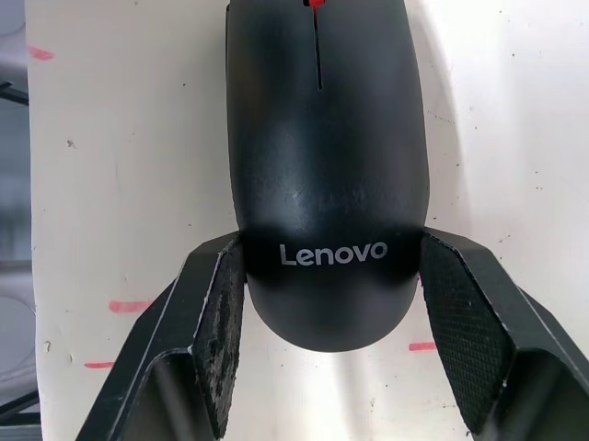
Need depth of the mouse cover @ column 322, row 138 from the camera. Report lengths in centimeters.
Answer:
About 8.6 centimeters.
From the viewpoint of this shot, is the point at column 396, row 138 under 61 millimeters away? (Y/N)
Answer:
N
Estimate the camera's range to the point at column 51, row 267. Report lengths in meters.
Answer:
Somewhere near 0.127 meters.
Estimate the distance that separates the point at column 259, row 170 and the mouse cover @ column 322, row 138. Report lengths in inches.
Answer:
Roughly 0.7 inches.
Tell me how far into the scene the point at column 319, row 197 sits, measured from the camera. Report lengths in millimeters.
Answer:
84 millimeters.
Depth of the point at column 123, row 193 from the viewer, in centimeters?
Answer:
Around 12.7 centimeters.
